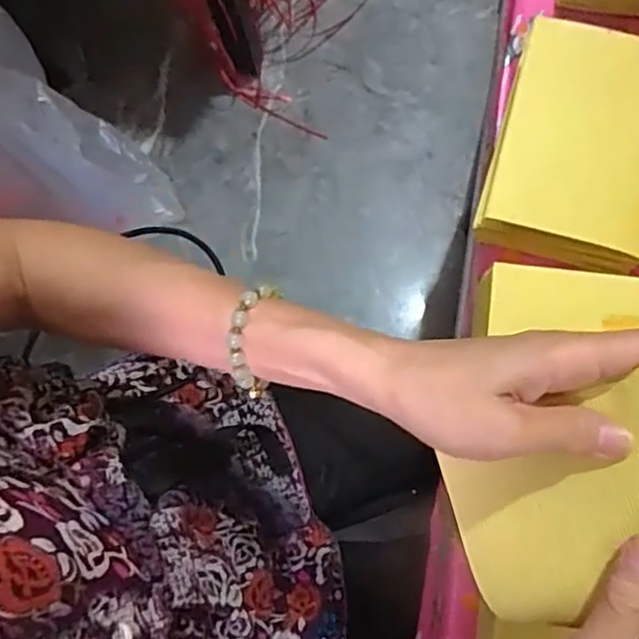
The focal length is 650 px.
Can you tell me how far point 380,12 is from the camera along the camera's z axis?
4.484 ft

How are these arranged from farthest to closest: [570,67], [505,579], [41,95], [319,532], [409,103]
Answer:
[409,103], [41,95], [319,532], [570,67], [505,579]

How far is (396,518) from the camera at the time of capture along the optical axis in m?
0.705

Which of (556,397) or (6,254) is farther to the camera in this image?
(6,254)

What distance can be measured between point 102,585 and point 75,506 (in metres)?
0.046

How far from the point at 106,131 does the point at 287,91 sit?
24.35 inches

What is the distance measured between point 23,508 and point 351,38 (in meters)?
1.268

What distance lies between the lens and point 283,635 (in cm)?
57.4

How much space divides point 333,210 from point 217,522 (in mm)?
883

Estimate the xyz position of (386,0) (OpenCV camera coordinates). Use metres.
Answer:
(0.149, -0.670, 1.367)

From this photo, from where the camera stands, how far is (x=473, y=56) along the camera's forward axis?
4.341 feet

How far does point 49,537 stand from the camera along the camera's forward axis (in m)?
0.302

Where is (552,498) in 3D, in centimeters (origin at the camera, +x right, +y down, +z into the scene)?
(11.1, 8.4, 29.6)

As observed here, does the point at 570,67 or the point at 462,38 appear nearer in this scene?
the point at 570,67

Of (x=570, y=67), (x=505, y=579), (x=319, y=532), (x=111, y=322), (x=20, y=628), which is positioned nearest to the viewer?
(x=20, y=628)

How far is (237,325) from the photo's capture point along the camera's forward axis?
1.040 ft

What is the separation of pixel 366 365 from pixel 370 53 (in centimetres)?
121.3

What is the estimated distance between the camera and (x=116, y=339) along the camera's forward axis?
362mm

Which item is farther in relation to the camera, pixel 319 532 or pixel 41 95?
pixel 41 95

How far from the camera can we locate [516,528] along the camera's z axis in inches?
12.21

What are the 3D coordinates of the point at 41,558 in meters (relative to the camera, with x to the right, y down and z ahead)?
(-0.115, 0.101, 0.287)

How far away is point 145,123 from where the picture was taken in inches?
52.02

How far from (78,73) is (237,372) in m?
1.321
